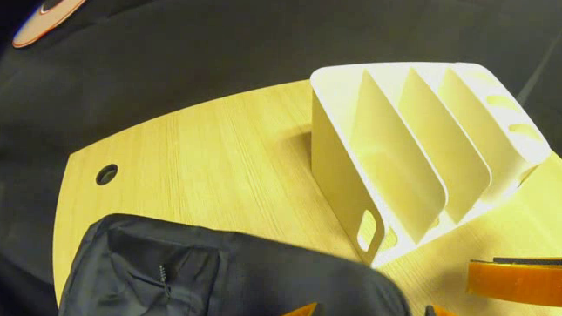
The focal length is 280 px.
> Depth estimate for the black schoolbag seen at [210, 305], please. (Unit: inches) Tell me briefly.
Roughly 10.9 inches from the viewpoint.
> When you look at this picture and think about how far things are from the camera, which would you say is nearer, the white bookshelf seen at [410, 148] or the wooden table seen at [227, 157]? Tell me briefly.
Closer: the white bookshelf
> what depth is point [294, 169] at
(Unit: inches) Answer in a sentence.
It's about 18.4 inches away.
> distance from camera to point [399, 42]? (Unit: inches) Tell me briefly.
Roughly 25.3 inches from the viewpoint.
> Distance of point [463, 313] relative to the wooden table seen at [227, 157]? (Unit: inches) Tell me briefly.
Approximately 18.7 inches.
